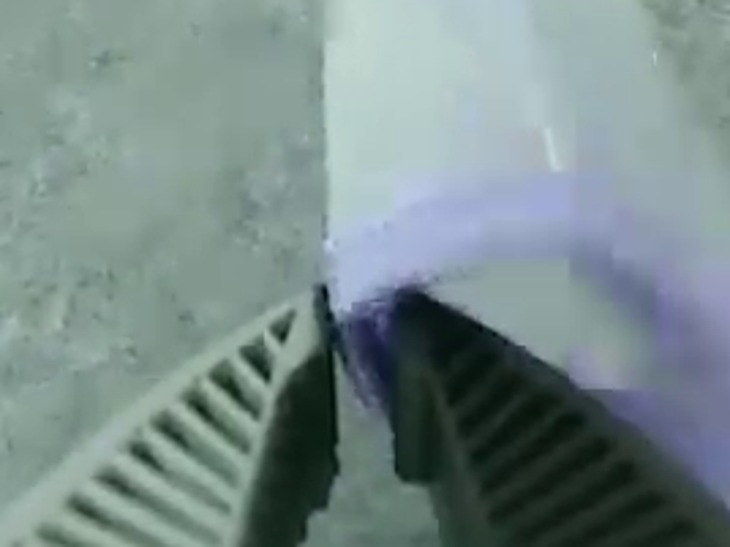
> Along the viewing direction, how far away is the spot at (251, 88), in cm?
30.4 centimetres
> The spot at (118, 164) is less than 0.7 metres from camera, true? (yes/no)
Yes
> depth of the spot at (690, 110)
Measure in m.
0.321 metres
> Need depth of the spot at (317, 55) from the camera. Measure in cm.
31.0 centimetres
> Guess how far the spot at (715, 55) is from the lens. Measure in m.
0.328 metres
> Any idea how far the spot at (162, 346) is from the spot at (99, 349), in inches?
0.5 inches
